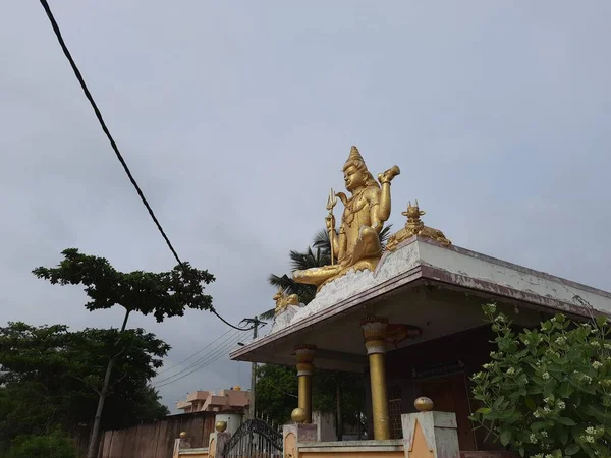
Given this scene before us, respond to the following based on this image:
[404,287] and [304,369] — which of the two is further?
[304,369]

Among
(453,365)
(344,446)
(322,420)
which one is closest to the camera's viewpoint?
(344,446)

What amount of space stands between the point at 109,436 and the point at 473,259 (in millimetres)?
16560

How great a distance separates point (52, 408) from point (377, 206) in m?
16.0

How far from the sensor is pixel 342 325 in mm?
8242

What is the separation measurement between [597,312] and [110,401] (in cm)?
1743

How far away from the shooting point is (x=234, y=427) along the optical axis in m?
8.62

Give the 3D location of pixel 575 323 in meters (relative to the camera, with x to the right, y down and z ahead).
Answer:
(3.88, 1.35, 6.88)

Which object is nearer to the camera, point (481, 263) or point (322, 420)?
point (481, 263)

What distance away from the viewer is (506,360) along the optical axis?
4.54 meters

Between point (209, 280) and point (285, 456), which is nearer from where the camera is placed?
point (285, 456)

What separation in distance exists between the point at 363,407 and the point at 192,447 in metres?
10.1

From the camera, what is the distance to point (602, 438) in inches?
163

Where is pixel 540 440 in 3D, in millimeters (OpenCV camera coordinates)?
(2097, 1888, 4277)

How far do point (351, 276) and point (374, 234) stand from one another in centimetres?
85

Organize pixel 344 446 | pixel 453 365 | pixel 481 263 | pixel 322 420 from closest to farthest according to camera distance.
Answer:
1. pixel 344 446
2. pixel 481 263
3. pixel 453 365
4. pixel 322 420

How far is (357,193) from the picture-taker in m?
9.24

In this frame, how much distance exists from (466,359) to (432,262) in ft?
10.7

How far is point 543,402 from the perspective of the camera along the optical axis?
4.38 meters

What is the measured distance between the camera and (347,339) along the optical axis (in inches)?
366

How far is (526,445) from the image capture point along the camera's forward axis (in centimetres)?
443

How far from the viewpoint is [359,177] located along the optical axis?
9281 mm

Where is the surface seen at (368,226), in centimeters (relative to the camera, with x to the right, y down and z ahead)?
(111, -5, 848)
